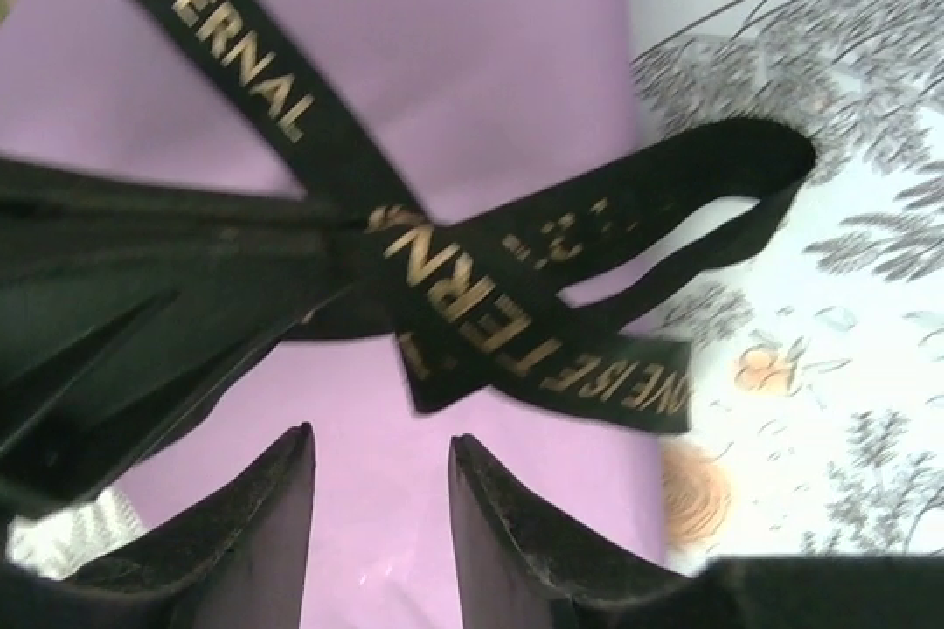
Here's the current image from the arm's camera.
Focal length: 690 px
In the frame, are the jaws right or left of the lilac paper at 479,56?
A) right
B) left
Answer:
B
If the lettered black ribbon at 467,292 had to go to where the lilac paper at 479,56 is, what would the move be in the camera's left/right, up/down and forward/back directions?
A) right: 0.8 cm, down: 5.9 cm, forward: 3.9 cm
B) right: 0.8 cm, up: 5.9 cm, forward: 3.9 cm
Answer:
B
